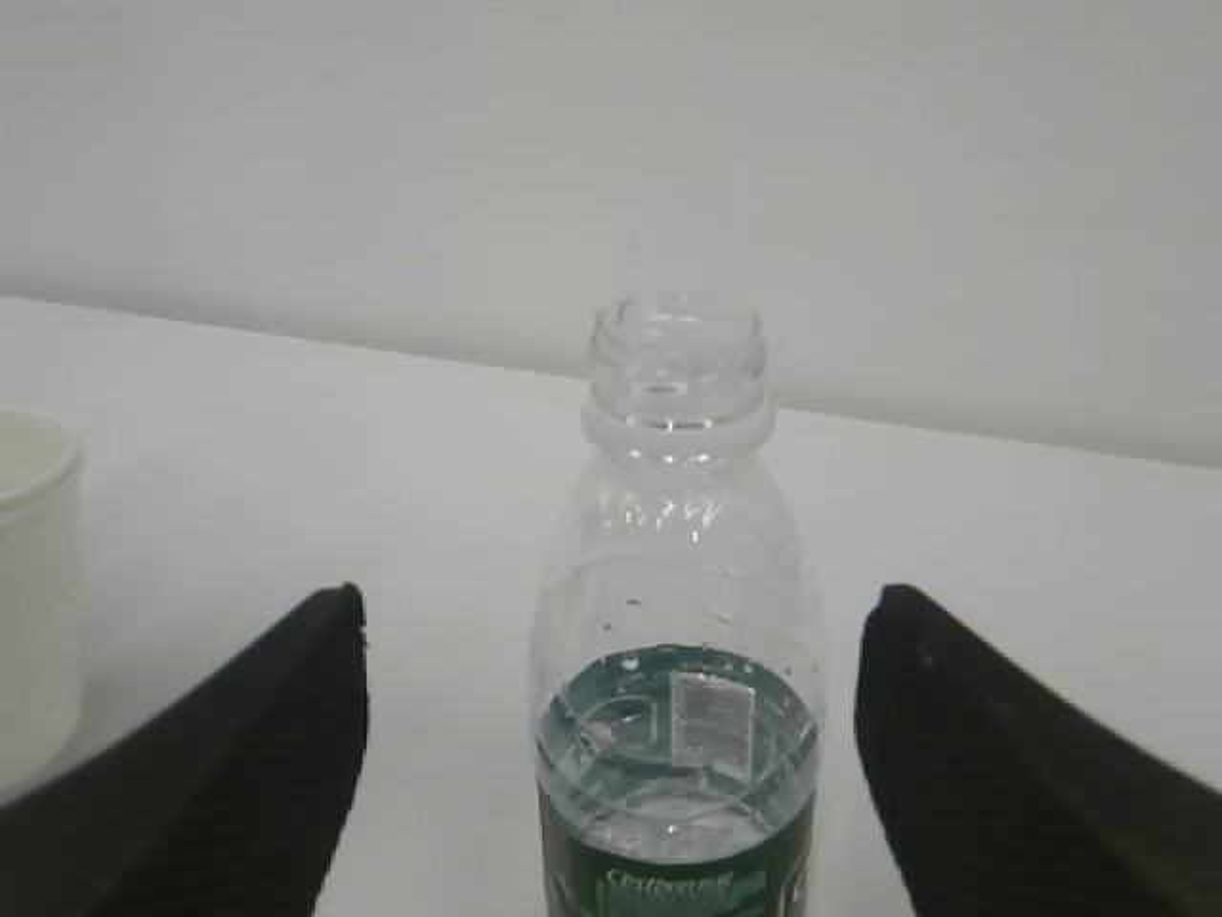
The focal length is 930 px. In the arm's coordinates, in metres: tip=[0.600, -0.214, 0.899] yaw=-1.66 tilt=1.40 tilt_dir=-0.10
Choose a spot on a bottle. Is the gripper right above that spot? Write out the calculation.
Bottle: at (678, 660)
Spot straight below the gripper: below the picture
Gap right in the picture ≈ 0.018 m
Gap up in the picture ≈ 0.054 m
Picture right, in the arm's axes = (cos(yaw), sin(yaw)) = (cos(-1.66), sin(-1.66)) = (-0.089, -0.996)
Picture up, in the arm's axes = (-sin(yaw), cos(yaw)) = (0.996, -0.089)
Move = gap right · picture right + gap up · picture up = 0.018 · (-0.089, -0.996) + 0.054 · (0.996, -0.089) = (0.052, -0.023) m
Target = tip + move = (0.600, -0.214) + (0.052, -0.023) = (0.652, -0.237) m
Distance to move = √(0.052² + (-0.023)²) = 0.057 m
Lined up (within 0.02 m)? 0.057 ≥ 0.02, so no
